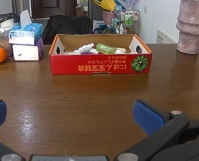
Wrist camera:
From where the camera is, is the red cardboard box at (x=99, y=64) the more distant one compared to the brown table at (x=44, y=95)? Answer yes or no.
yes
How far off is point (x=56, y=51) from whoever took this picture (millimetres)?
around 666mm
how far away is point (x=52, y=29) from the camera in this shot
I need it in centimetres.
around 195.0cm
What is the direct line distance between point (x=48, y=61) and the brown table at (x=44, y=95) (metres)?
around 0.215m
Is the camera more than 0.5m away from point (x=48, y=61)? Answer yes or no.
yes
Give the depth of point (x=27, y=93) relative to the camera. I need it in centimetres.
around 51.2cm
